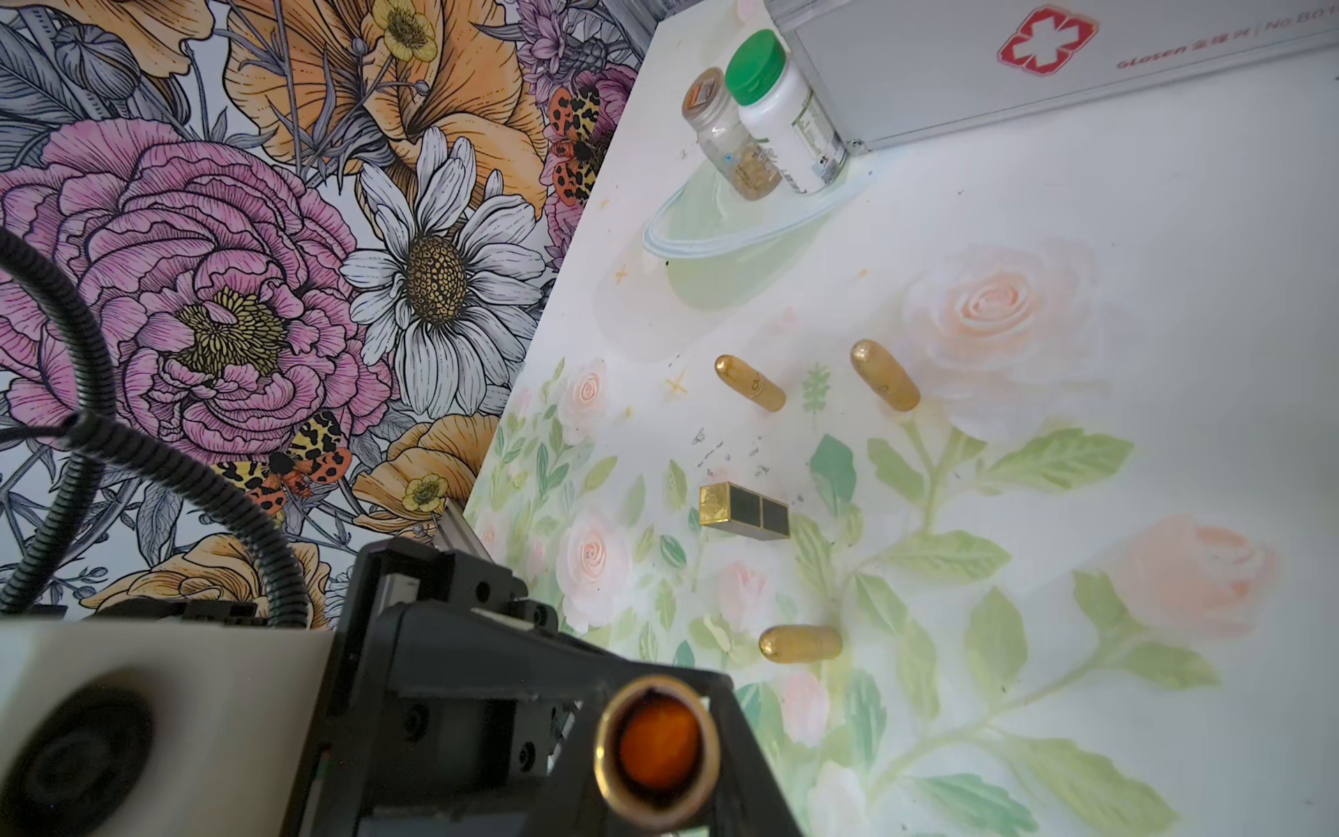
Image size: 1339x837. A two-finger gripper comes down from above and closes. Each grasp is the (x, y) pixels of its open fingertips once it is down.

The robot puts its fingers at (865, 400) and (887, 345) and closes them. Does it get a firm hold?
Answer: Yes

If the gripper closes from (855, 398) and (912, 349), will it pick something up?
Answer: Yes

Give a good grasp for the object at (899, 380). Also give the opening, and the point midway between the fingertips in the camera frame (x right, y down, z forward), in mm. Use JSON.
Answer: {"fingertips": [[855, 399], [913, 349]], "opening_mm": 39, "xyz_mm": [130, -33, 268]}

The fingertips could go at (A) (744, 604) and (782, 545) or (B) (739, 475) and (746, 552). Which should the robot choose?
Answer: B

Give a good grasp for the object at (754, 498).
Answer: [[733, 468], [748, 562]]

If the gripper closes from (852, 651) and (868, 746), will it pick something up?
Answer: No

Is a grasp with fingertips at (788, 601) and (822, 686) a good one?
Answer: Yes

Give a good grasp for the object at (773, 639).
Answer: [[795, 605], [806, 686]]

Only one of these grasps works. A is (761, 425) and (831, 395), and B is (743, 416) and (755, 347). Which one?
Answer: B

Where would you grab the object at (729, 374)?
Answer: [[743, 352], [754, 410]]

